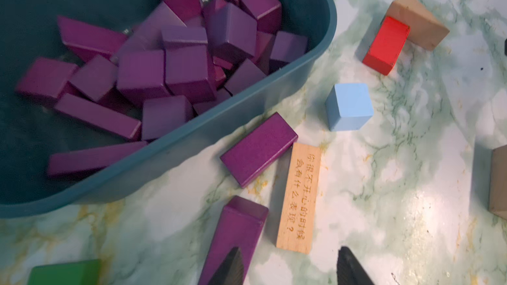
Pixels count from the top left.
Jaw opening for the purple brick at pixel (267, 142)? Answer: 2.9 cm.
how long is the purple brick at pixel (267, 142) Answer: 6.0 cm.
